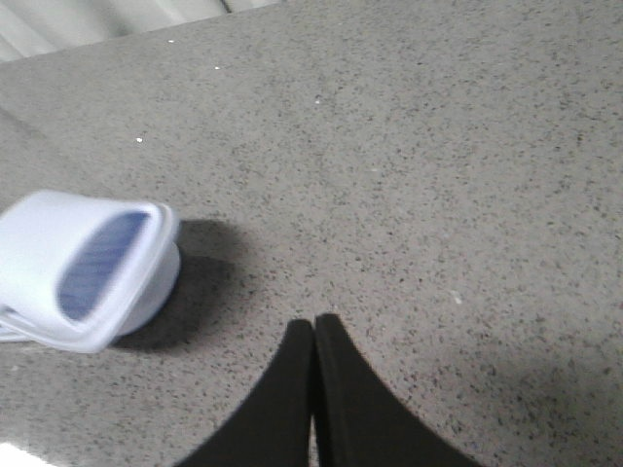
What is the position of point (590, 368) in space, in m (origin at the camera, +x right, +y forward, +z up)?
(0.120, 0.210, -0.063)

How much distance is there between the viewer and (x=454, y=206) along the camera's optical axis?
28.0 centimetres

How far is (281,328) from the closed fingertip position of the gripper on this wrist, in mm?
168

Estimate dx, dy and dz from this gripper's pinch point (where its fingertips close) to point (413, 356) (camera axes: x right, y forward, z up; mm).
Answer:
(49, 125, -36)

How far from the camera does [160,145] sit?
435 millimetres

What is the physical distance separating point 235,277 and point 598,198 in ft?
0.711

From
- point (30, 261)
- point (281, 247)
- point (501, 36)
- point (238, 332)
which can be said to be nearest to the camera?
point (30, 261)

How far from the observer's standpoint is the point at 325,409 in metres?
0.081

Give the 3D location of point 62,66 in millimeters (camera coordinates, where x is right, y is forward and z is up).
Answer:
(-326, 621, 203)

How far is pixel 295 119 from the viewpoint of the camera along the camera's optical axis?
38.0 centimetres

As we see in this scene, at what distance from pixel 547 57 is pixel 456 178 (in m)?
0.106

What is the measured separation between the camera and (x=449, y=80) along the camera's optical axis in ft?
1.103

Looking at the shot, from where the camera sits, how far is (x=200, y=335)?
0.303m

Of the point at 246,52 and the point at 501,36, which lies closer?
the point at 501,36

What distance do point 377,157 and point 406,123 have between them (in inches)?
1.29

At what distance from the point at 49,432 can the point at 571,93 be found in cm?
38.9

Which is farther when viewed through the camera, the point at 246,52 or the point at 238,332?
the point at 246,52

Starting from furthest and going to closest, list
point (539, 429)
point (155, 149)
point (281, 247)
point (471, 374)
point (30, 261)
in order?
point (155, 149) > point (281, 247) > point (30, 261) > point (471, 374) > point (539, 429)

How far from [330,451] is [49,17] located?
2.333ft

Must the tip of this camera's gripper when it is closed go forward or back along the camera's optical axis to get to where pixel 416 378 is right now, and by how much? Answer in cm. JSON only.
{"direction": "forward", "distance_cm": 11.9}

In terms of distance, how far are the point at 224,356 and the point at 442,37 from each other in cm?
27.7

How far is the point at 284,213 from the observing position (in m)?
0.330

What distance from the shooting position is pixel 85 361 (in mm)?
329

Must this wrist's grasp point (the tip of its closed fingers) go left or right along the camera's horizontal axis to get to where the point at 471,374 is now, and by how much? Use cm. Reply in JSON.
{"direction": "right", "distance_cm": 7.3}

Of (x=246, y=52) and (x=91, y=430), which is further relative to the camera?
(x=246, y=52)

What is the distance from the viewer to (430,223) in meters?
0.281

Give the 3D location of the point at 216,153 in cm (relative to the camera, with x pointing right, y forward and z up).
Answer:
(-8.2, 39.7, 5.9)
